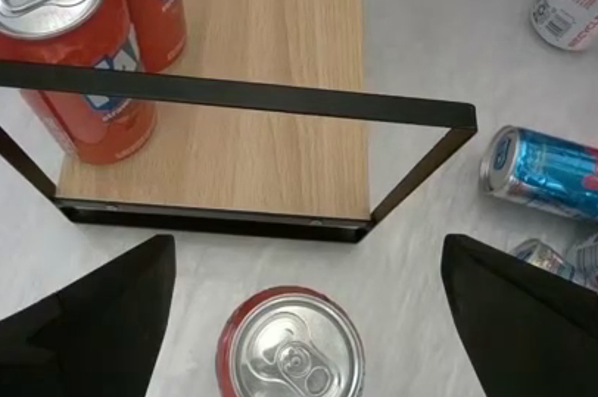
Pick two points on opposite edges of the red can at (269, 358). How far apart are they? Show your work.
True size ~ 6.0 cm
Edges: (217, 358), (363, 358)
Size in the image = 363 - 217 = 146 px
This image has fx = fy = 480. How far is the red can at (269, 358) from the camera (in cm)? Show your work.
Depth = focal length * true size / size in the image = 480 * 6.0 / 146 = 19.7 cm
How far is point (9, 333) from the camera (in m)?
0.062
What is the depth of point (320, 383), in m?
0.187
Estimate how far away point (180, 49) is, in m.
0.326
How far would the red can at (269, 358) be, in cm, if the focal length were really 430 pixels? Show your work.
Depth = focal length * true size / size in the image = 430 * 6.0 / 146 = 17.7 cm
